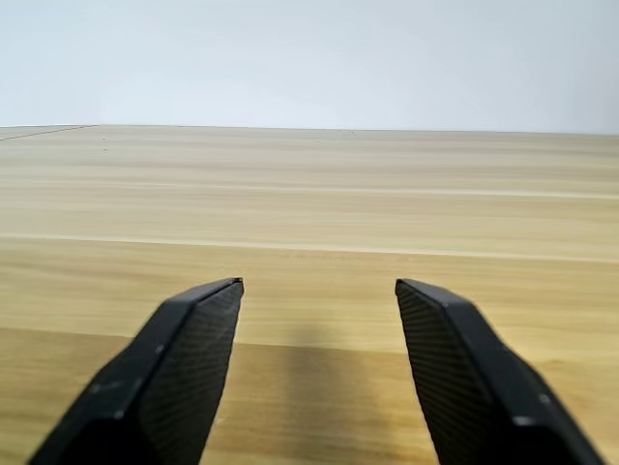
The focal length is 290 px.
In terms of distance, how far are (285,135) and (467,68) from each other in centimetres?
32.1

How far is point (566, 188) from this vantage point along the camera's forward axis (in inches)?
12.34

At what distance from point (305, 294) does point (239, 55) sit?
1.619 ft

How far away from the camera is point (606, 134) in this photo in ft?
1.69

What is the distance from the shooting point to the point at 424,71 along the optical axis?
0.49 m

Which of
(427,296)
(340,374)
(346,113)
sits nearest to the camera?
(427,296)

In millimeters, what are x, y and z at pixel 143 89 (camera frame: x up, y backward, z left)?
(294, -532, 308)

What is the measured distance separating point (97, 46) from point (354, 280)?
632 millimetres

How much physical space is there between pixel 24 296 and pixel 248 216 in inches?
5.95

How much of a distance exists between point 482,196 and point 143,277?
306 millimetres

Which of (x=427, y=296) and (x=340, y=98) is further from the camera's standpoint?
(x=340, y=98)

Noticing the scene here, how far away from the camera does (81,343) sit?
14.0 cm

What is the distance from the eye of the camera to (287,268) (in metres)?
0.19

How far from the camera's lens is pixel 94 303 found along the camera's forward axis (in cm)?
16.3

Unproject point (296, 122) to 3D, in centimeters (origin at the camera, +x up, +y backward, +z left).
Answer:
(23.7, -53.9, 3.1)

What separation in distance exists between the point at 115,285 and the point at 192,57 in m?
0.48

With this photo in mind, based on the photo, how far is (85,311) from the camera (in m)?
0.16

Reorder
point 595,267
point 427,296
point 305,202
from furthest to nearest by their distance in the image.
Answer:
1. point 305,202
2. point 595,267
3. point 427,296

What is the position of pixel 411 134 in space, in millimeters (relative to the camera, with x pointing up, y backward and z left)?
(208, -519, -175)

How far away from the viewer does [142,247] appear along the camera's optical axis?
0.690 feet

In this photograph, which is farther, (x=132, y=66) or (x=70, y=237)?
(x=132, y=66)

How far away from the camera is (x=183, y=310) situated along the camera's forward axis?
2.66 inches

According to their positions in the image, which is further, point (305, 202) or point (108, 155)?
point (108, 155)
